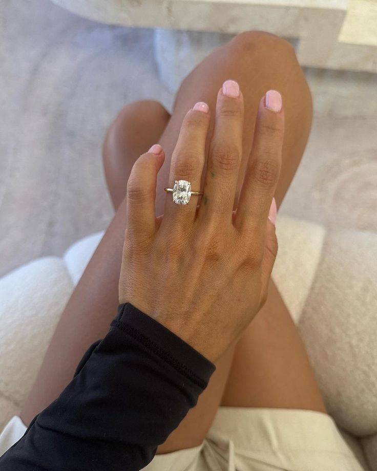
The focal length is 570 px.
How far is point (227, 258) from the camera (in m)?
0.44
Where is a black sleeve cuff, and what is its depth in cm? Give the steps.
Location: (164, 343)
Edge pixels: (118, 309), (209, 377)
Size in the image = √((209 − 118)² + (377 − 309)²) = 114 px
True size ≈ 8.3 cm
Distance from the camera = focal length × true size / size in the image = 570 × 8.3 / 114 = 41.5 cm
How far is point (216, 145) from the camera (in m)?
0.43
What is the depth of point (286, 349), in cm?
53.4
